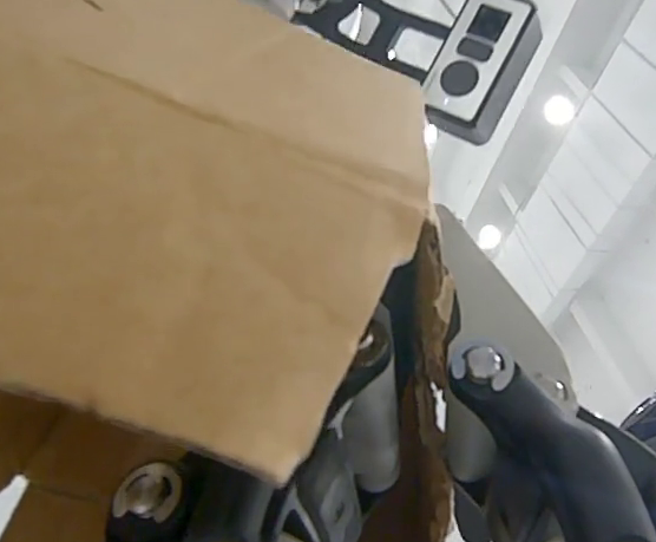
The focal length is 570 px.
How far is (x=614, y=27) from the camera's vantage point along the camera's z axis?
5906 mm

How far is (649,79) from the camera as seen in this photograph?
5.625m

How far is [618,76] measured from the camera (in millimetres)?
5915

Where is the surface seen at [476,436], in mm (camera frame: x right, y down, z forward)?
(23, 25, 87)

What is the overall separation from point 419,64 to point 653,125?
21.759 ft

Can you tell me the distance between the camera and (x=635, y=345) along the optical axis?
20.738 ft

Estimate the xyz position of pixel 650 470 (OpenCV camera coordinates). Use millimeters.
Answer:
(46, 29, 76)

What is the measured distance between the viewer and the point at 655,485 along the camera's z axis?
0.074 m

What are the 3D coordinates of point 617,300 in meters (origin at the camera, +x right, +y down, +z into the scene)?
(3.526, 0.387, 6.526)

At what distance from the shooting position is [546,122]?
21.651 ft

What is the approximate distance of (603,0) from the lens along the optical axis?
226.16 inches

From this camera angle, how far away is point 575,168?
21.542 feet

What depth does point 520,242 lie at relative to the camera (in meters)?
7.420
